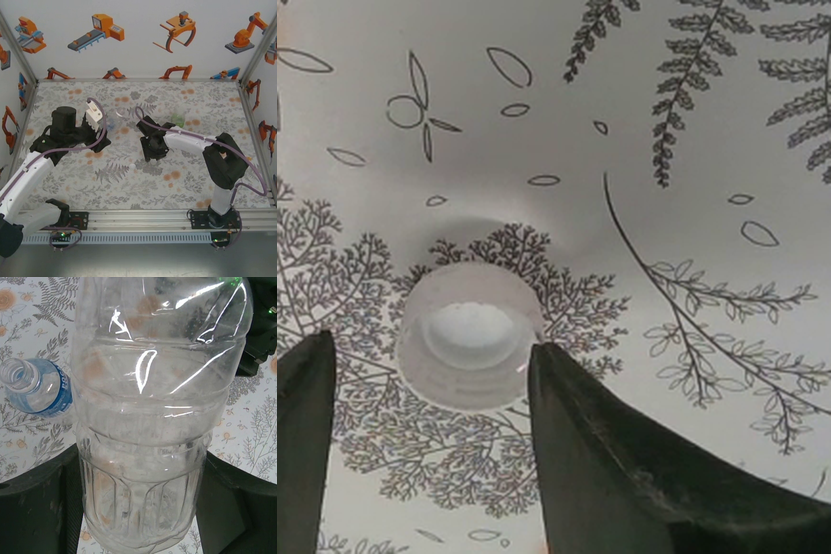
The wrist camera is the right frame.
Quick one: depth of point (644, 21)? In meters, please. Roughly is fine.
0.13 meters.

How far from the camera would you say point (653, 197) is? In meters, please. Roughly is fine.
0.15 meters.

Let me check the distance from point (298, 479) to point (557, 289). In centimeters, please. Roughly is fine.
7 centimeters.

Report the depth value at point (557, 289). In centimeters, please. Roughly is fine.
16 centimeters.

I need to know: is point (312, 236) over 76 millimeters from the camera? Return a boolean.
True

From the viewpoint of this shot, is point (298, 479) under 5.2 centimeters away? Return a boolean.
False

